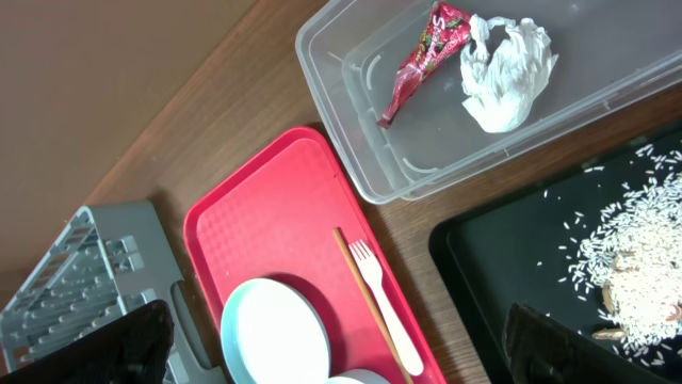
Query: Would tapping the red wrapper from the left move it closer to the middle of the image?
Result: no
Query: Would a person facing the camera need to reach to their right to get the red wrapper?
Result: no
